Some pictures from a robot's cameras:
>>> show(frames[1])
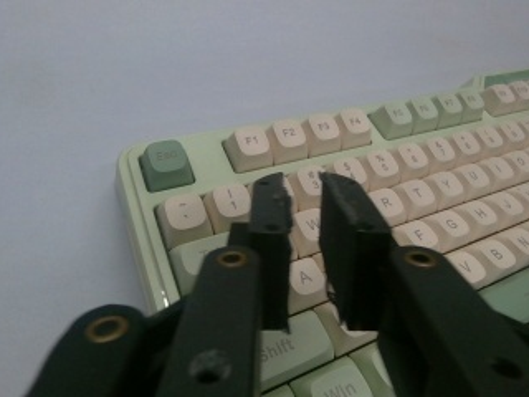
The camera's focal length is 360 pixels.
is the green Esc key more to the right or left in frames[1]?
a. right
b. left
b
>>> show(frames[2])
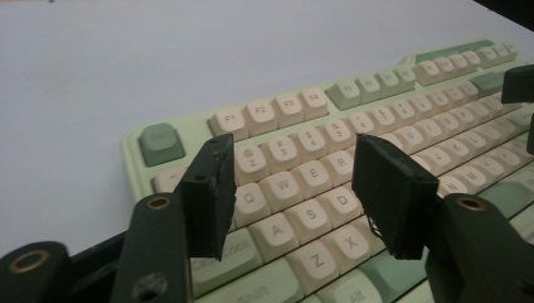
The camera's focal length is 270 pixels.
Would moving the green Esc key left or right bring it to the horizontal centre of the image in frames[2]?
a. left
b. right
b
